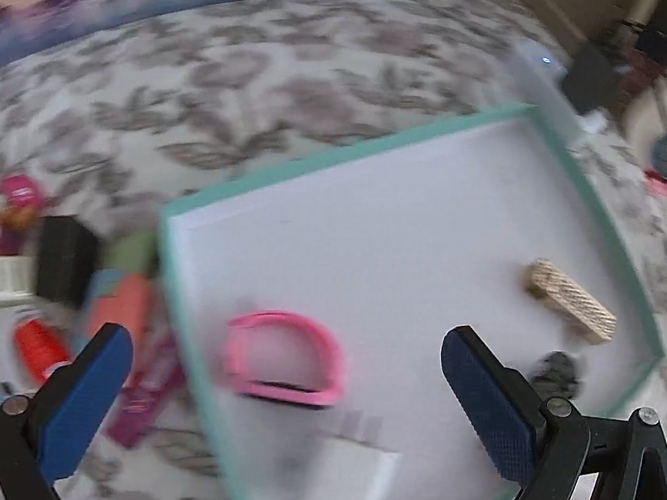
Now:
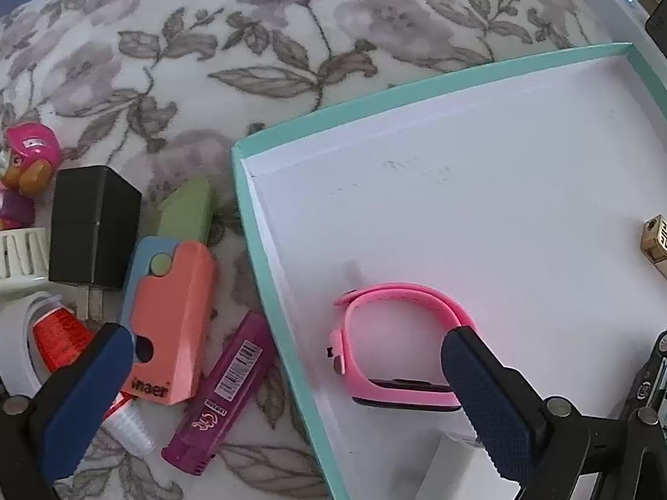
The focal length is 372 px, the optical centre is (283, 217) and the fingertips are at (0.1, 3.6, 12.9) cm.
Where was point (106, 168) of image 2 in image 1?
[78, 217]
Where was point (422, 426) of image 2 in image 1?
[298, 420]
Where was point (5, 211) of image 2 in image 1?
[0, 242]
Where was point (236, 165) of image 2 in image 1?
[162, 223]
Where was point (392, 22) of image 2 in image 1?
[306, 103]
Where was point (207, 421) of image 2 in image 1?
[139, 406]
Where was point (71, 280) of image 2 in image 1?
[50, 297]
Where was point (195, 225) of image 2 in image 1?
[137, 264]
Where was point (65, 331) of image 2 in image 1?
[40, 334]
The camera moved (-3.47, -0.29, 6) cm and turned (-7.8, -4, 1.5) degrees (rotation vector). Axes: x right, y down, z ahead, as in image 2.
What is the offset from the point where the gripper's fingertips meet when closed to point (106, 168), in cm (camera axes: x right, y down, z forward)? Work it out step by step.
In image 1: (78, 217)
Lens distortion: too large to triangulate
Depth ≈ 14.8 cm
Right of the camera ≈ -7.7 cm
Down from the camera ≈ -2.1 cm
From the fingertips = (right, down, depth) − fingertips = (-7.7, -2.1, 14.8) − (0.1, 3.6, 12.9) = (-7.8, -5.7, 1.9) cm
Between the fingers? no
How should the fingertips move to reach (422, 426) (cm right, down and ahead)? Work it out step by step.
In image 1: (298, 420)
Lens distortion: too large to triangulate
Depth ≈ 13.4 cm
Right of the camera ≈ 6.0 cm
Down from the camera ≈ 9.0 cm
From the fingertips = (right, down, depth) − fingertips = (6.0, 9.0, 13.4) − (0.1, 3.6, 12.9) = (5.9, 5.4, 0.5) cm
Between the fingers? no
